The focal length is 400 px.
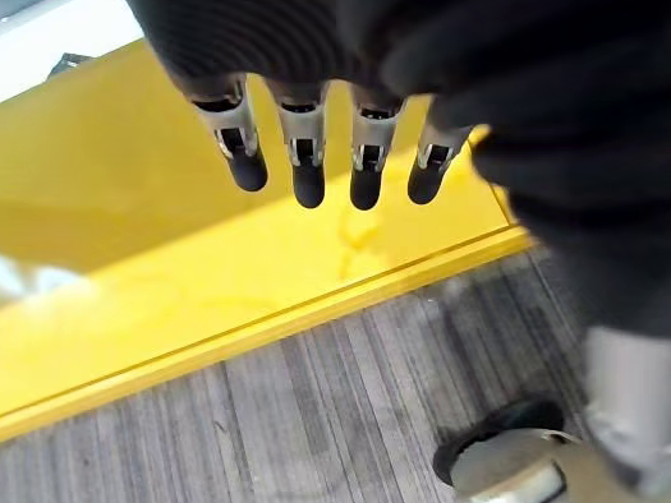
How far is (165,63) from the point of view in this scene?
0.273 feet

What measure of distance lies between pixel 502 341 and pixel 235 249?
0.396 meters

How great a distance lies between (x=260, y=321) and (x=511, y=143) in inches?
14.44

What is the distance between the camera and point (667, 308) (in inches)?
2.99

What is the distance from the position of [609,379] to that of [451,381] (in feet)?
1.607

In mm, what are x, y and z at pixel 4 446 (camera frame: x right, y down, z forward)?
(-552, 325, 643)

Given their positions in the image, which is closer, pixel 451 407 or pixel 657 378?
pixel 657 378

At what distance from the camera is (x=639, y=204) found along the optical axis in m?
0.060

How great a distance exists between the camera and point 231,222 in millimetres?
436

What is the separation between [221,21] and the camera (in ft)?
0.228

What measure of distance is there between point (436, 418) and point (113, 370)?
0.416m

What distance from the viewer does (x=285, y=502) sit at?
537 mm

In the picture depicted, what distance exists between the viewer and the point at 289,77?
8.3 cm

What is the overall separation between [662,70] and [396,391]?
22.20 inches

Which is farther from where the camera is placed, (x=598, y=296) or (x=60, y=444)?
(x=60, y=444)

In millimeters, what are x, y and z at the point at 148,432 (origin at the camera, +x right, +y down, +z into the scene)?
(-294, 285, 607)

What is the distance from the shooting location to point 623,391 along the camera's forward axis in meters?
0.100

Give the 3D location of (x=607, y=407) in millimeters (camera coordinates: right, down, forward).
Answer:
(78, 45, 108)

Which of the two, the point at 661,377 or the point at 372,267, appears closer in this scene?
the point at 661,377

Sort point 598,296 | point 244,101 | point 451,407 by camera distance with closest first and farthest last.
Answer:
point 598,296 → point 244,101 → point 451,407

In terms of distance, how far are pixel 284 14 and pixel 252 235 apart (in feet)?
1.223

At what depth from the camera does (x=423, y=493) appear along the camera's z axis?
51.1cm

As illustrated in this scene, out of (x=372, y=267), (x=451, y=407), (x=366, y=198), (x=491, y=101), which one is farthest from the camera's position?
(x=451, y=407)
